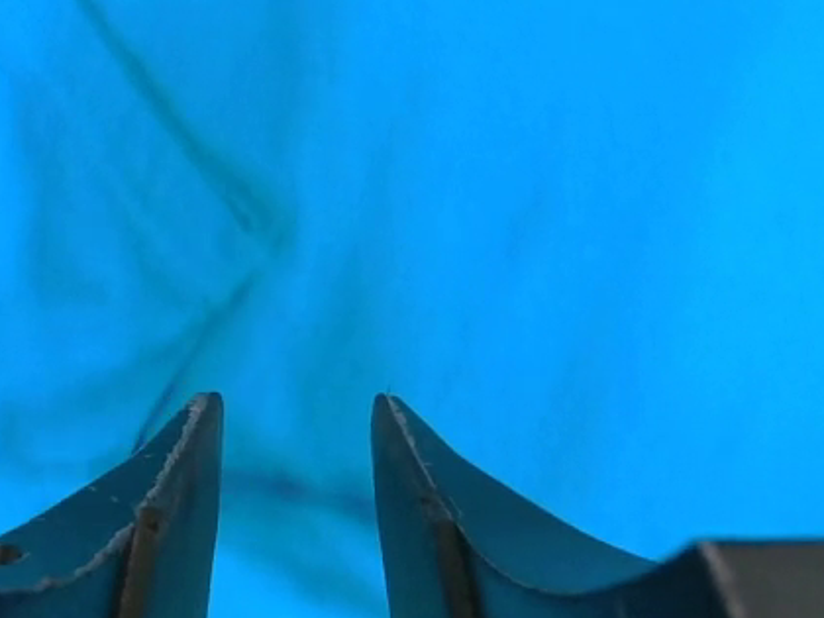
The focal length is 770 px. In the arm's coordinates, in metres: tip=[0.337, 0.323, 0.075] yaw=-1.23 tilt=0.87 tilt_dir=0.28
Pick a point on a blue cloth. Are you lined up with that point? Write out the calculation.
Blue cloth: at (524, 134)
Going straight down, the gripper lands at: (283, 385)
Error right in the image ~ 0.068 m
Error up in the image ~ 0.068 m
Image right, in the arm's axes = (cos(yaw), sin(yaw)) = (cos(-1.23), sin(-1.23)) = (0.334, -0.942)
Image up, in the arm's axes = (-sin(yaw), cos(yaw)) = (0.942, 0.334)
Move = error right * image right + error up * image up = 0.068 * (0.334, -0.942) + 0.068 * (0.942, 0.334) = (0.087, -0.041) m
Target = tip + move = (0.337, 0.323) + (0.087, -0.041) = (0.424, 0.282) m
Distance to move = sqrt(0.087**2 + (-0.041)**2) = 0.096 m
Lined up (within 0.02 m)? 0.096 >= 0.02, so no
